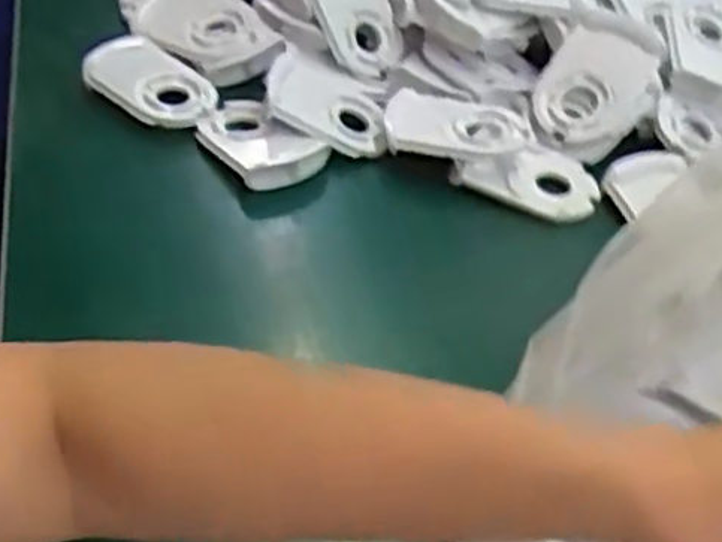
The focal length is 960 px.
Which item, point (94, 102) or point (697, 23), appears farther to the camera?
point (697, 23)

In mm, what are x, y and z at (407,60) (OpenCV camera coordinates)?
(29, -136, 646)

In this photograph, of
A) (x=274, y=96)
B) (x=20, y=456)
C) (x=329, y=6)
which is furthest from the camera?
(x=329, y=6)

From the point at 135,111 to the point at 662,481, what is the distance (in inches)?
15.91

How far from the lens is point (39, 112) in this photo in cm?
61.9

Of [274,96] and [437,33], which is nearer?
[274,96]

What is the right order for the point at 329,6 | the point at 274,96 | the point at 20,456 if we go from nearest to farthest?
the point at 20,456
the point at 274,96
the point at 329,6

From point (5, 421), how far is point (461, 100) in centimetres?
39.1

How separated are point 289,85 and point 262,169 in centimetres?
6.2

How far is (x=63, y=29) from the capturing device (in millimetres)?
622

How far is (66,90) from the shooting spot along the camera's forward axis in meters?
0.605

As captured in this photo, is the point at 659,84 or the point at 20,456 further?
the point at 659,84

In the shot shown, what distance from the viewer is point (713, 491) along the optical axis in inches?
11.00

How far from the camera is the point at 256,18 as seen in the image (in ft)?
2.071

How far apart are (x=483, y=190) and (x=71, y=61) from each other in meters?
0.278

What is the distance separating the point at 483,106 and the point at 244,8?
17.0 centimetres

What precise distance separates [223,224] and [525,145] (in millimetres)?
186

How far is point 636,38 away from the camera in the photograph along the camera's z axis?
62.4 cm

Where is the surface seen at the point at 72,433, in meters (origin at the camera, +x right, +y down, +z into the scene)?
(-0.090, 0.051, 0.292)

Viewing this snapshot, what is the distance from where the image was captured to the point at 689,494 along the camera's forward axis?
0.280m

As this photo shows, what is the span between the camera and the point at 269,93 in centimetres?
57.2

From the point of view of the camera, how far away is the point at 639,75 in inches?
24.24

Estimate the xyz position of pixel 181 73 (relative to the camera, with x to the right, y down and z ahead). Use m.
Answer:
(-0.112, -0.122, 0.599)
